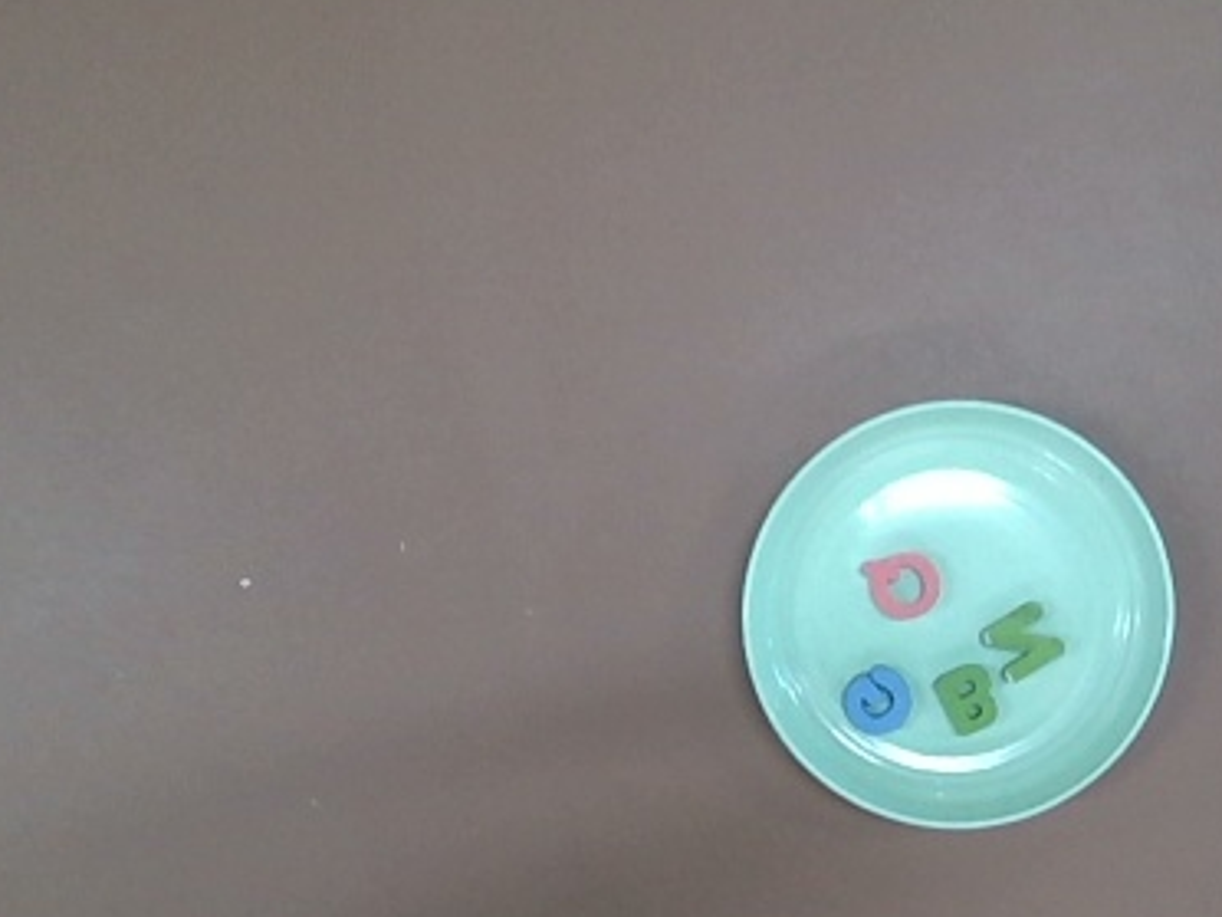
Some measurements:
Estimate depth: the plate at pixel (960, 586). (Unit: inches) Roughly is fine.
24 inches
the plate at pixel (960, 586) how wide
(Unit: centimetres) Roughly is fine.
20 centimetres
